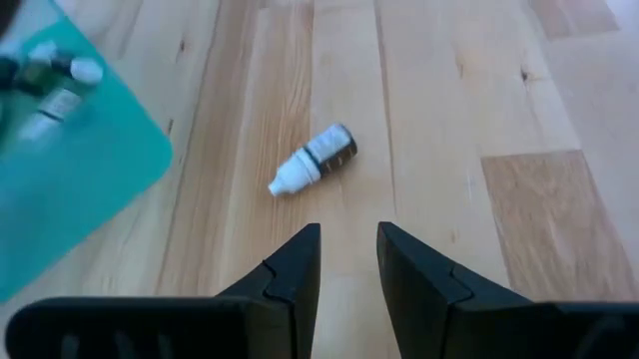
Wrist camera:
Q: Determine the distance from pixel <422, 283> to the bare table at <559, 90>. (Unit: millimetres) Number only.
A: 161
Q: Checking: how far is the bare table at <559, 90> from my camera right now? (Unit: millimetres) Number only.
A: 169
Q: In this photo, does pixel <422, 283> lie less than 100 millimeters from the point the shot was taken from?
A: yep
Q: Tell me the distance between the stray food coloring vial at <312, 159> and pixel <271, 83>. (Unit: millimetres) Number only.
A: 79
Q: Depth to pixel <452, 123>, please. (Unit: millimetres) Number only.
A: 172
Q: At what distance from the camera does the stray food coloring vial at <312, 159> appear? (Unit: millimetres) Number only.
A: 158
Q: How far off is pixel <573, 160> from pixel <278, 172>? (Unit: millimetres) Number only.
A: 141
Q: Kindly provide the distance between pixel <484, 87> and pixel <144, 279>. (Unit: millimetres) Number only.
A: 209
